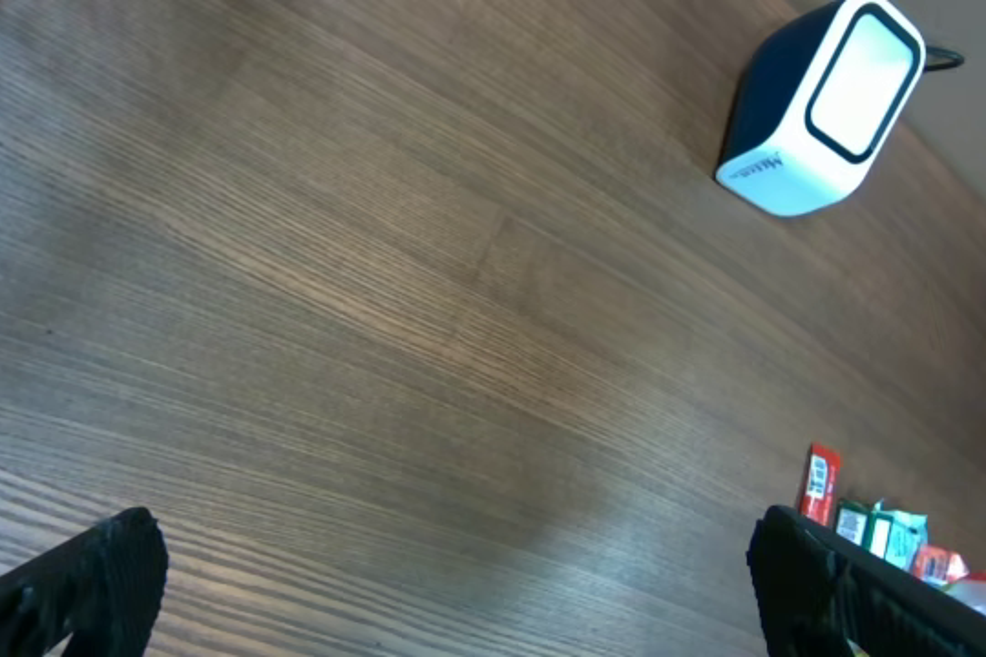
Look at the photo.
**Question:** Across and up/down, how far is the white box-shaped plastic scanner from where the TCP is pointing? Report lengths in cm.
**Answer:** right 24; up 6

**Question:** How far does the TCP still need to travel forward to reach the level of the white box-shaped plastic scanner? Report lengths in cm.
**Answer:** 33

